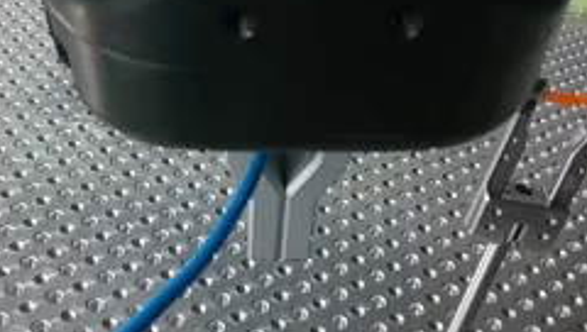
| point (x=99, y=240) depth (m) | 0.391 |
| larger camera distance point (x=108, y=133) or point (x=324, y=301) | point (x=108, y=133) |
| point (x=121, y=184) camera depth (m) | 0.432 |
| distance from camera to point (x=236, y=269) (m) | 0.390 |
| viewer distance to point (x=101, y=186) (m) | 0.427 |
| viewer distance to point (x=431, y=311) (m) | 0.392 |
